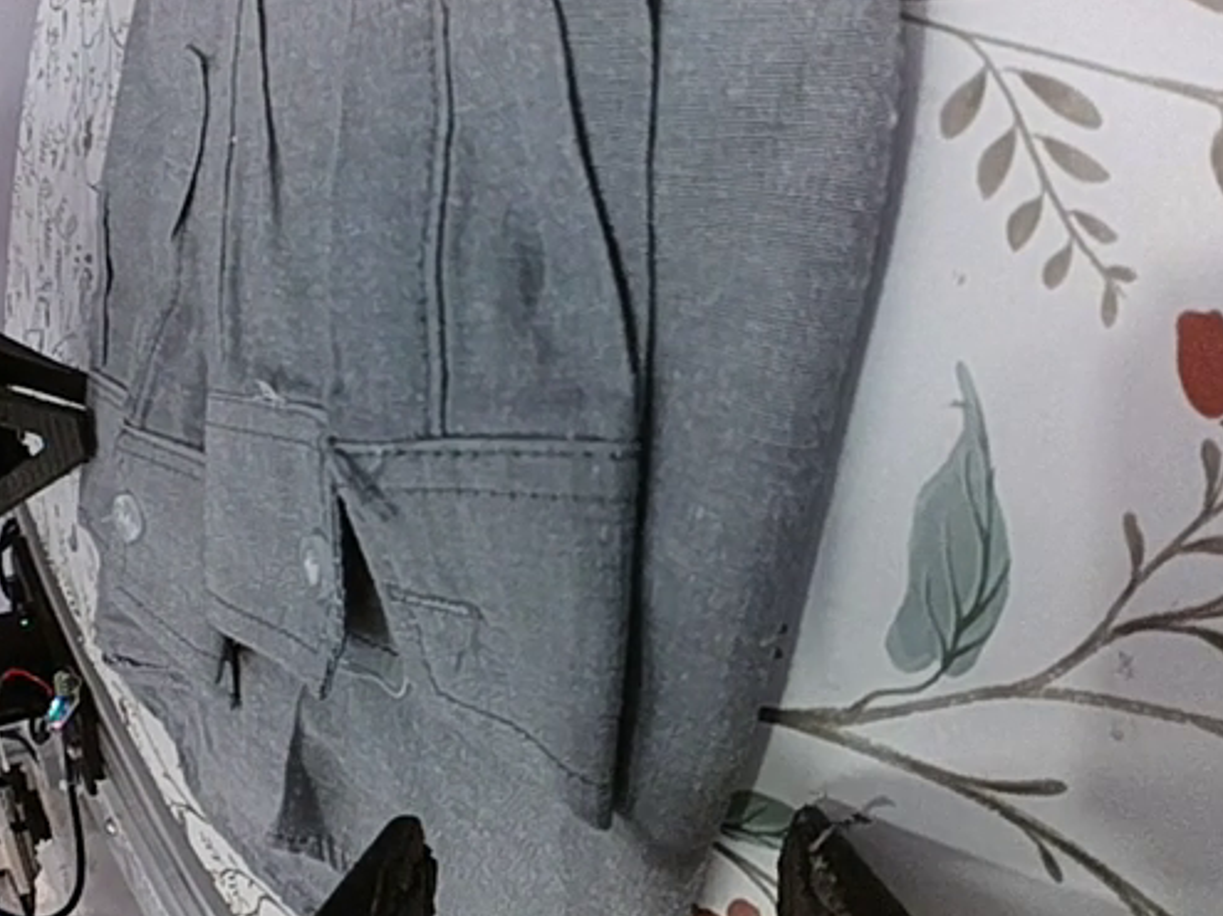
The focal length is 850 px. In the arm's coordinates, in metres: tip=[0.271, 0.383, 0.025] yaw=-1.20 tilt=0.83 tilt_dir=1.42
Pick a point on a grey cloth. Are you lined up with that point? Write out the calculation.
Grey cloth: pixel (493, 211)
Going straight down, the gripper lands at: (666, 814)
Offset right in the image ~ -0.024 m
Offset up in the image ~ 0.079 m
Image right, in the arm's axes = (cos(yaw), sin(yaw)) = (cos(-1.20), sin(-1.20)) = (0.362, -0.932)
Image up, in the arm's axes = (-sin(yaw), cos(yaw)) = (0.932, 0.362)
Move = offset right * image right + offset up * image up = -0.024 * (0.362, -0.932) + 0.079 * (0.932, 0.362) = (0.065, 0.051) m
New position = tip + move = (0.271, 0.383) + (0.065, 0.051) = (0.336, 0.434) m
Distance to move = sqrt(0.065**2 + 0.051**2) = 0.083 m
Lined up (within 0.02 m)? 0.083 >= 0.02, so no
